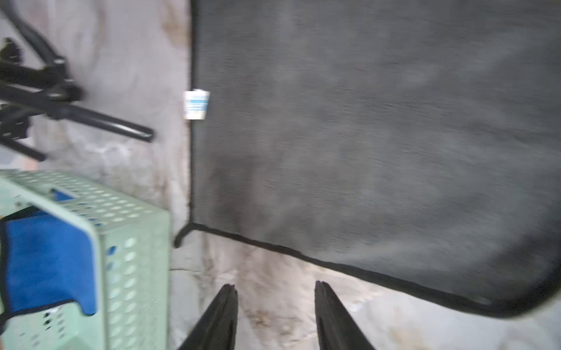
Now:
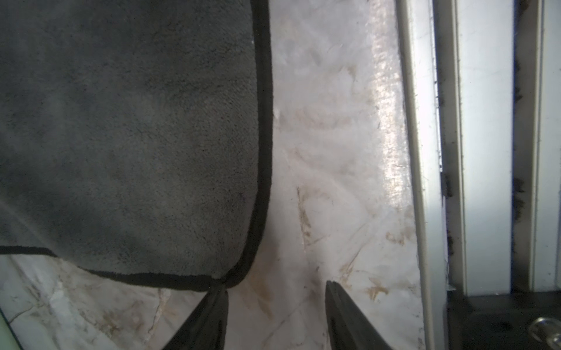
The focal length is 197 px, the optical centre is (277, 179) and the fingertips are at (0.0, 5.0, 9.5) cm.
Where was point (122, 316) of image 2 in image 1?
[275, 319]
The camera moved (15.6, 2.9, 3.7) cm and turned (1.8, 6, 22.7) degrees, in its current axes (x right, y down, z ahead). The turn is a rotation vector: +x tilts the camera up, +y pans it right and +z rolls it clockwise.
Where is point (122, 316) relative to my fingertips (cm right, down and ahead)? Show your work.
Same point in image 1: (275, 319)
Lens distortion: small
Without the rotation = (275, 319) rotated by (-1.8, -6, -22.7) degrees = (311, 321)
Parallax in x = 311 - 122 = 189 px
Pixels from centre = 311 - 277 = 34 px
Depth = (focal length × move right - pixels from centre × move ahead) / parallax = (197 × 15.6 - 34 × 3.7) / 189 = (3073.2 - 125.8) / 189 = 2947.4 / 189 = 15.6 cm
Right of the camera ≈ -12.4 cm
Down from the camera ≈ 10.2 cm
From the fingertips = (right, down, depth) - fingertips = (-12.4, 10.2, 15.6) - (0.0, 5.0, 9.5) = (-12.4, 5.2, 6.1) cm
Between the fingers? no
